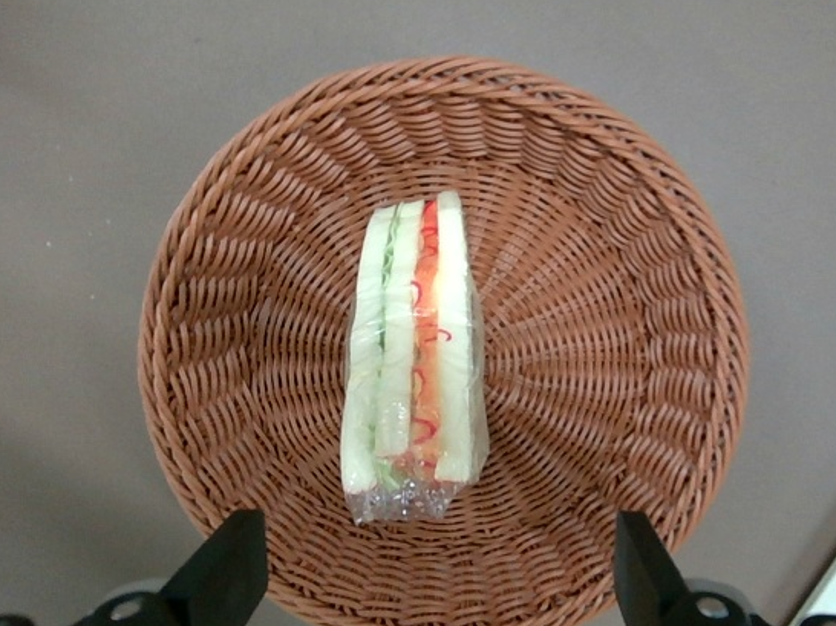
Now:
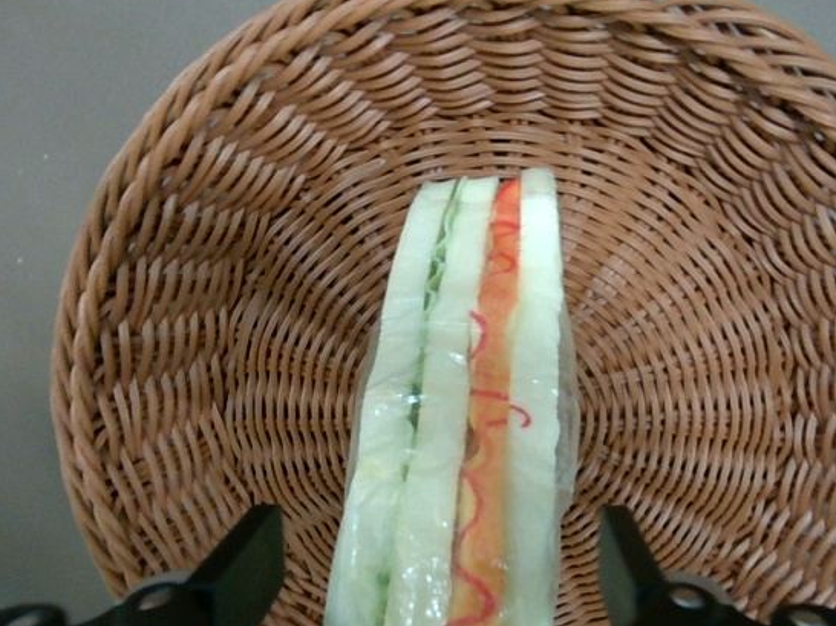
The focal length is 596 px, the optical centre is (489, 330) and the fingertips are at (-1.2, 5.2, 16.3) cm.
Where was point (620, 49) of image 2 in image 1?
[488, 112]
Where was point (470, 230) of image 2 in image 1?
[408, 234]
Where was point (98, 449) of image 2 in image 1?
[172, 411]
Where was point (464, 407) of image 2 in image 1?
[411, 335]
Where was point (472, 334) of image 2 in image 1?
[413, 293]
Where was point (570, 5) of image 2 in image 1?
[450, 91]
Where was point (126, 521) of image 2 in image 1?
[193, 461]
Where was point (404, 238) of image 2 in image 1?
[366, 243]
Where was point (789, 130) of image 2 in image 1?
[596, 151]
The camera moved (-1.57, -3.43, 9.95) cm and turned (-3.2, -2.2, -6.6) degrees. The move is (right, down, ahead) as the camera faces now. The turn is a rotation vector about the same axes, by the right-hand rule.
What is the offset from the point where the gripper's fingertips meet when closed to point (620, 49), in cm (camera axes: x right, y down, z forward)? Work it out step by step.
In image 1: (488, 112)
Lens distortion: small
Corrected for the turn = (488, 112) rotated by (3.2, 2.2, 6.6) degrees = (539, 76)
Shift in x = 539 - 620 = -81 px
Pixels from centre = 539 - 489 = 50 px
Depth = (focal length * move right - pixels from centre * move ahead) / shift = (596 * (-1.57) - 50 * 9.95) / (-81) = (-935.72 - 497.5) / (-81) = -1433.22 / (-81) = 17.7 cm
Right of the camera = (x - centre x) * depth / focal length = (620 - 489) * 17.7 / 596 = 3.9 cm
Down from the camera = (y - centre y) * depth / focal length = (49 - 330) * 17.7 / 596 = -8.3 cm
Offset = (right, down, depth) - fingertips = (3.9, -8.3, 17.7) - (-1.2, 5.2, 16.3) = (5.1, -13.5, 1.4) cm
Would closing now pinch that exact spot? no
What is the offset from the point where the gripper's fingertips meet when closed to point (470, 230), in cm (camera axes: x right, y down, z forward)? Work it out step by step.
In image 1: (408, 234)
Lens distortion: small
Corrected for the turn = (408, 234) rotated by (3.2, 2.2, 6.6) degrees = (444, 193)
Shift in y = 193 - 230 = -37 px
Pixels from centre = 193 - 330 = -137 px
Depth = (focal length * move down - pixels from centre * move ahead) / shift = (596 * (-3.43) - (-137) * 9.95) / (-37) = (-2044.28 - (-1363.15)) / (-37) = -681.13 / (-37) = 18.4 cm
Right of the camera = (x - centre x) * depth / focal length = (470 - 489) * 18.4 / 596 = -0.6 cm
Down from the camera = (y - centre y) * depth / focal length = (230 - 330) * 18.4 / 596 = -3.1 cm
Offset = (right, down, depth) - fingertips = (-0.6, -3.1, 18.4) - (-1.2, 5.2, 16.3) = (0.6, -8.3, 2.1) cm
Would closing now pinch that exact spot? no
